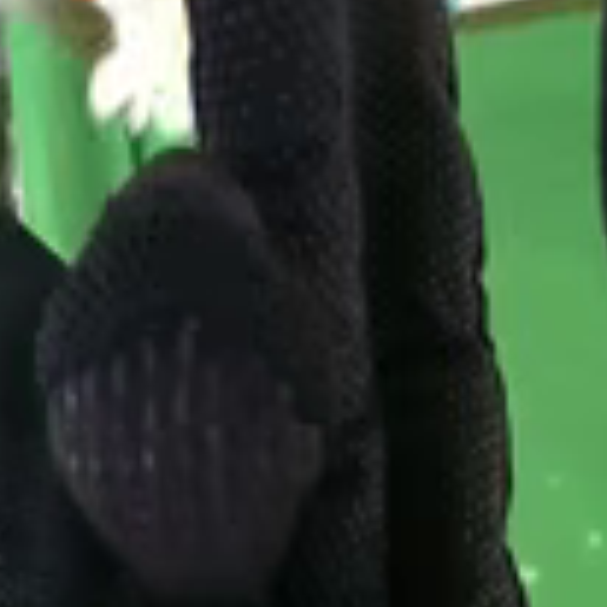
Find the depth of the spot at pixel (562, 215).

45.8 in

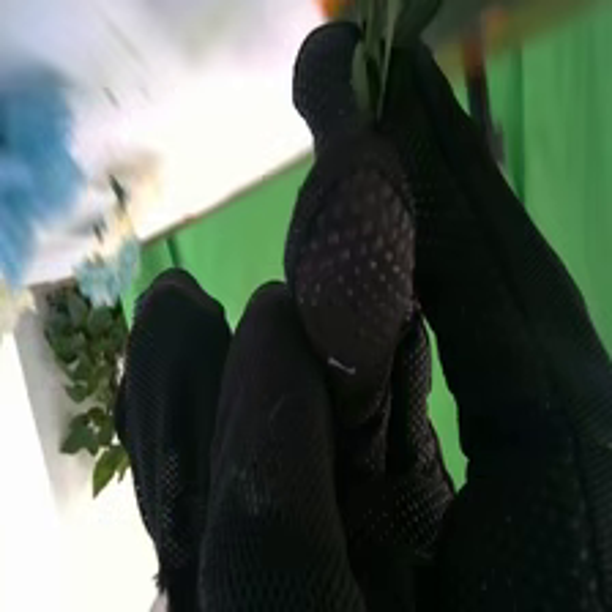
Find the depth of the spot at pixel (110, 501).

113.1 in

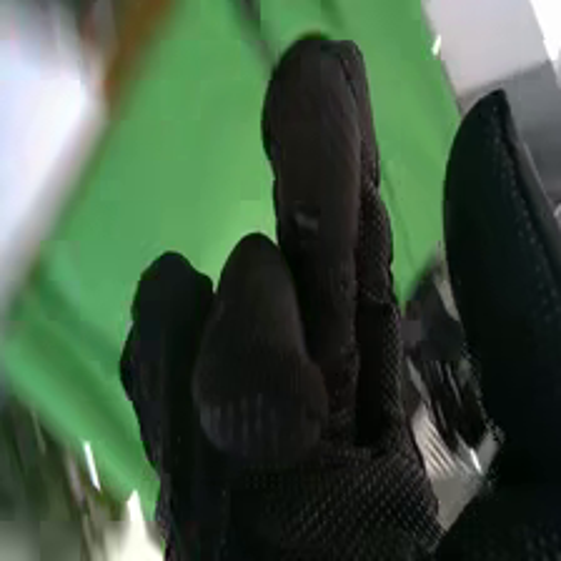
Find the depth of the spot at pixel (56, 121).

11.5 in

